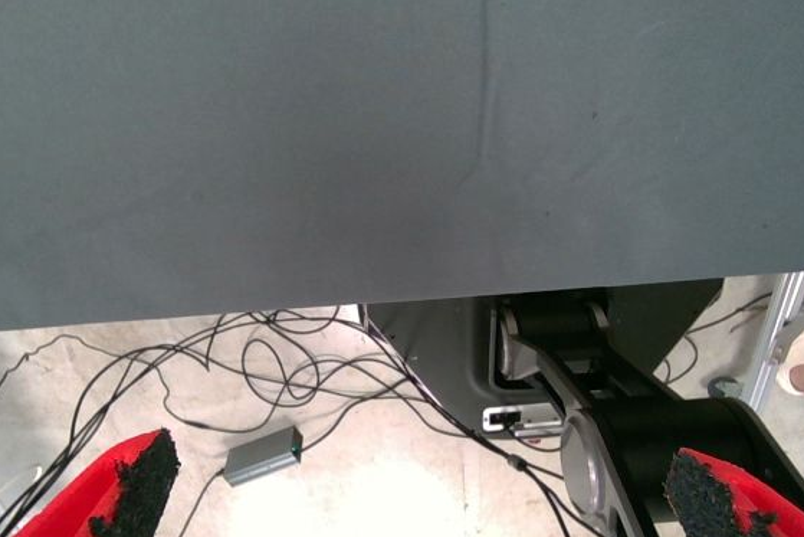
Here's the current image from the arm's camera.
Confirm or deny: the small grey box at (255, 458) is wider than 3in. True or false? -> true
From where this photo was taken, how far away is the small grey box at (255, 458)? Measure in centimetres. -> 144.7
